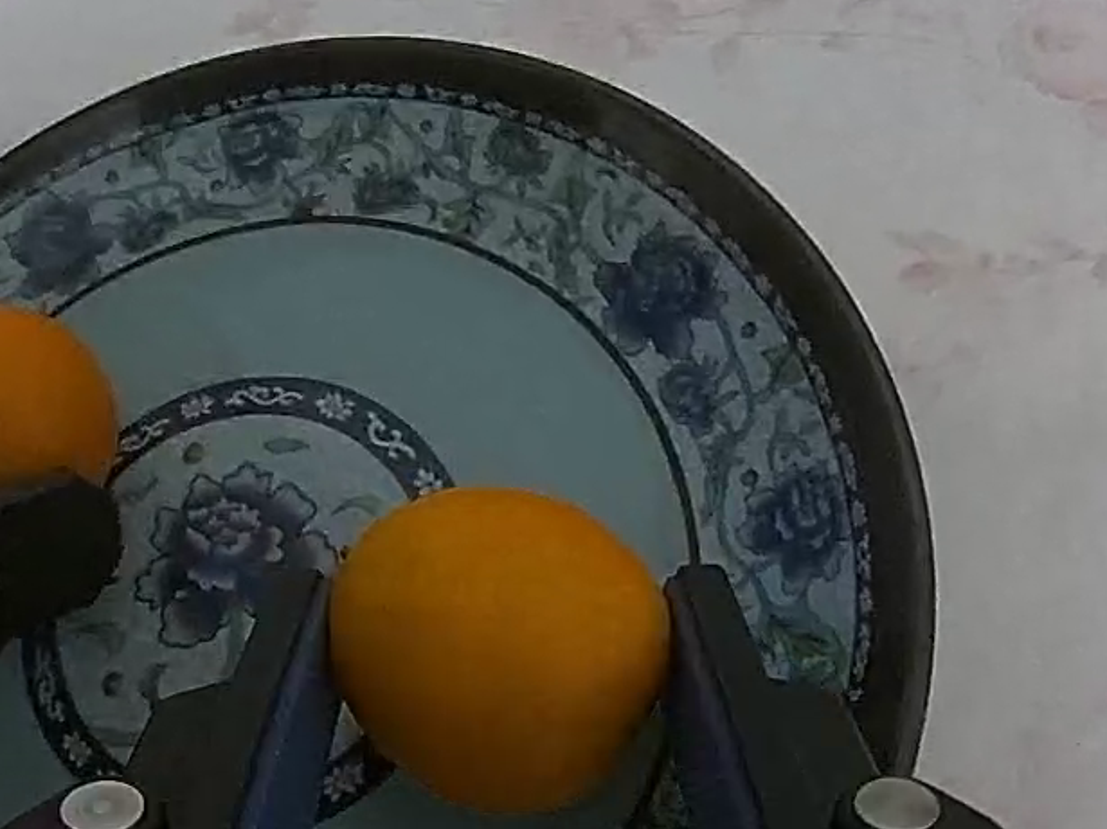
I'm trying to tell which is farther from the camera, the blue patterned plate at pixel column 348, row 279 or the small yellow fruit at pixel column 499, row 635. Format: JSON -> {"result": "blue patterned plate"}
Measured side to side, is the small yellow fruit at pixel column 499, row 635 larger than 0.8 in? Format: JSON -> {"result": true}
